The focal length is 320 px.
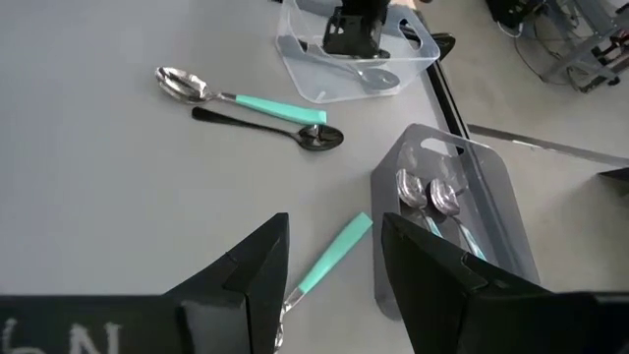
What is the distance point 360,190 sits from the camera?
374 millimetres

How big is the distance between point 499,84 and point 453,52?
17.22 inches

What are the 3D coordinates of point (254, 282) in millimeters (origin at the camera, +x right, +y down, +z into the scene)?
(-11, 21, 62)

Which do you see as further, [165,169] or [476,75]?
[476,75]

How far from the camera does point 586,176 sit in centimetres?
227.5

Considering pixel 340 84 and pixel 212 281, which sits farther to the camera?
pixel 340 84

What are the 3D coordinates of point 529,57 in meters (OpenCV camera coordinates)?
(1.959, -1.053, 2.852)

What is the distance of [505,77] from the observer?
100.05 inches

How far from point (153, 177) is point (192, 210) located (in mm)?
48

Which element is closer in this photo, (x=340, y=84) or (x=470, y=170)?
(x=470, y=170)

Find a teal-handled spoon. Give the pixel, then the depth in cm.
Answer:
[332,252], 31.1 cm

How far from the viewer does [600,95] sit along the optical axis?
119.57 inches

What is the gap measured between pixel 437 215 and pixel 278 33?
0.321 metres

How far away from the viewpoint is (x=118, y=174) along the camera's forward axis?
0.283 metres

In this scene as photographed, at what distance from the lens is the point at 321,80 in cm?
43.8

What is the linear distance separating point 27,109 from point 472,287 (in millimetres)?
368

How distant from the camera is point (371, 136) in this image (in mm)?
425

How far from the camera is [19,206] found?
0.803 feet
